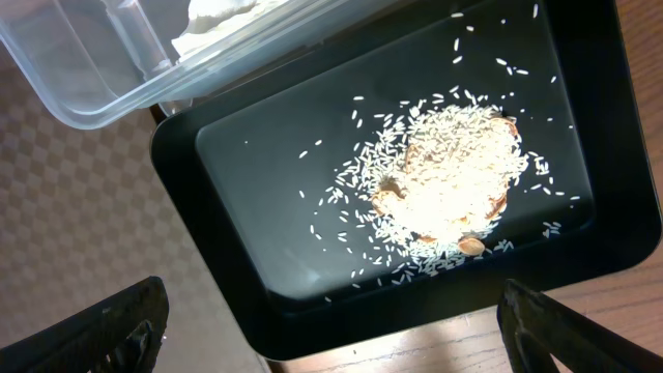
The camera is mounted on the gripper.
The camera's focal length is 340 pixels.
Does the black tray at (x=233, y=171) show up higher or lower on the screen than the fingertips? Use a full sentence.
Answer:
In the picture, the black tray at (x=233, y=171) appears higher than the fingertips.
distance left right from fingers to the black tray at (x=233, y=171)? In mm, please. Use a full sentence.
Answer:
Lining my fingers up with the black tray at (x=233, y=171) takes a sideways move of 72mm to the left.
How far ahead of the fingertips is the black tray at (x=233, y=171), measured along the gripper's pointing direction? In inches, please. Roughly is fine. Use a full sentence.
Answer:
For the fingertips to be even with the black tray at (x=233, y=171), the arm must advance 6in.
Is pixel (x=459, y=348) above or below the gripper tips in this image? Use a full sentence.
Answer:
In the image, pixel (x=459, y=348) is below the gripper tips.
